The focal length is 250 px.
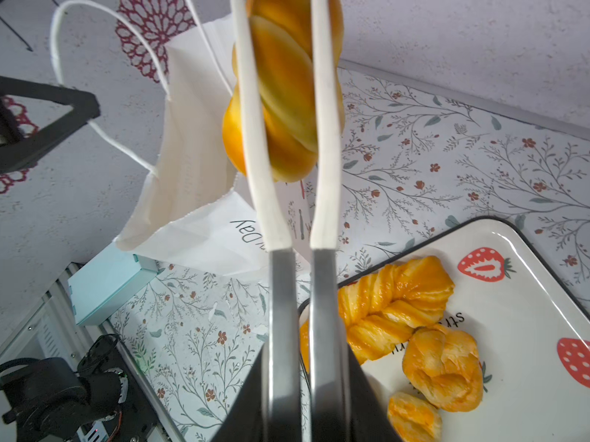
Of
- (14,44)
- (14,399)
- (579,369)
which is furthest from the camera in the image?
(14,44)

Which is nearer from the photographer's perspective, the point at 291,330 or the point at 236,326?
the point at 291,330

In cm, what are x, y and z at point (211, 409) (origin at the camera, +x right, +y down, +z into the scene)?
(-12.7, 27.2, 39.4)

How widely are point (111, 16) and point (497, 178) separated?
722mm

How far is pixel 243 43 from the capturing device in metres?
0.08

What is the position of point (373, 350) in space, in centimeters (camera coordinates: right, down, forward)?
(10.4, 15.9, 32.5)

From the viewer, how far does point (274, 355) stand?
6.4 cm

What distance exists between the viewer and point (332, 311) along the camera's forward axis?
0.07 m

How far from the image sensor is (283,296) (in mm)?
69

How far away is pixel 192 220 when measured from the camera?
20.3 cm

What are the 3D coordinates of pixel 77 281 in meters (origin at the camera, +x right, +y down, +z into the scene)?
(-0.433, 0.112, 0.517)

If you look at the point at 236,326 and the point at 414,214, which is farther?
the point at 236,326

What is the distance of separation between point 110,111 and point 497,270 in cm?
74.2

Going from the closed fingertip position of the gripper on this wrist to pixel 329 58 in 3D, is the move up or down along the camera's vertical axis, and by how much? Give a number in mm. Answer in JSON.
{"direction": "up", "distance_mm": 99}

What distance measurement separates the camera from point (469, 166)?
0.40m

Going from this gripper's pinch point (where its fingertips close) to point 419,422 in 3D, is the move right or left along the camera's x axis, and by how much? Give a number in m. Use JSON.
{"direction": "right", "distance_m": 0.137}

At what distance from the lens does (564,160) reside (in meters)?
0.36

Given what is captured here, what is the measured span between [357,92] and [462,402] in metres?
0.52

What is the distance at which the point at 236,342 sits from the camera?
0.42 m

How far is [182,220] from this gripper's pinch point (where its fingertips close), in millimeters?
146

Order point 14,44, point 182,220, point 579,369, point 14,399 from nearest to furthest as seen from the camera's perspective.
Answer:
point 182,220, point 579,369, point 14,399, point 14,44

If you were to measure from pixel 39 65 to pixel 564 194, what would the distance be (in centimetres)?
85.0

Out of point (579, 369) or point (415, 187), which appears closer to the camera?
point (579, 369)

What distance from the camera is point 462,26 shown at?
1.281 ft

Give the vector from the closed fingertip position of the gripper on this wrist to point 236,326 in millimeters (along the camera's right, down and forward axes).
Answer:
(-102, 118, 333)

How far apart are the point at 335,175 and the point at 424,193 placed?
0.39 meters

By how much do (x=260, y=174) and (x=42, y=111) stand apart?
1.966 ft
